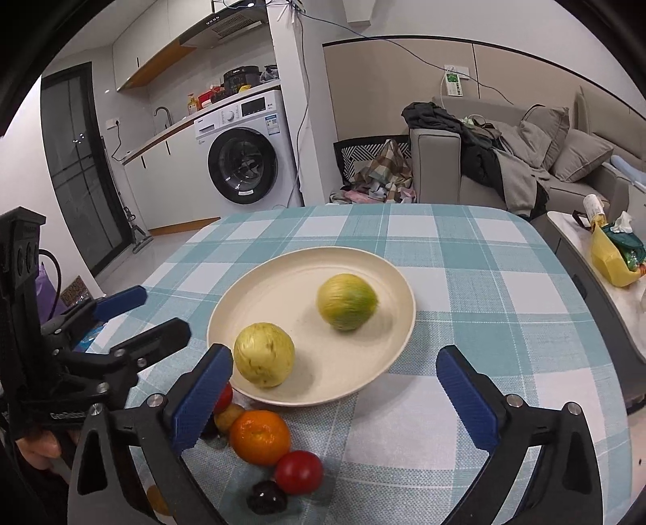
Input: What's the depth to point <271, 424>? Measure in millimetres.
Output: The camera is 137 millimetres from point <271, 424>.
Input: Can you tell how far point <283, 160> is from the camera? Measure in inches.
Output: About 58.6 inches from the camera.
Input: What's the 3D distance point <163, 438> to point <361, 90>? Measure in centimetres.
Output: Straight line: 251.1 centimetres.
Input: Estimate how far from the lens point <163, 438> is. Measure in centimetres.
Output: Estimated at 4.5 centimetres.
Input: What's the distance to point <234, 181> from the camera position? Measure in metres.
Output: 1.601 metres or so.
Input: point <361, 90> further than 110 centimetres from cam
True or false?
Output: true
